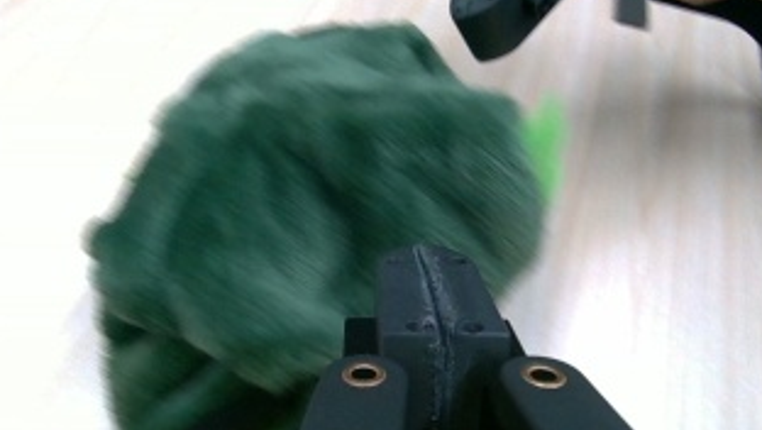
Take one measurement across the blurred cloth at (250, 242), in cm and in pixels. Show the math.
Physical size ≈ 13.6 cm
Opposite edges: (105, 334), (490, 93)
Size in the image = √((490 - 105)² + (334 - 93)²) = 454 px
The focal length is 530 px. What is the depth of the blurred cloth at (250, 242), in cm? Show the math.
Depth = focal length × physical size / size in the image = 530 × 13.6 / 454 = 15.9 cm
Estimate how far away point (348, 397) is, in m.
0.067
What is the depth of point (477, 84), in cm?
28.7
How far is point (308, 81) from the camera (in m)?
0.153
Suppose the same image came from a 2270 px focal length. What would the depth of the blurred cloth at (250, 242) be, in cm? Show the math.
Depth = focal length × physical size / size in the image = 2270 × 13.6 / 454 = 68.0 cm
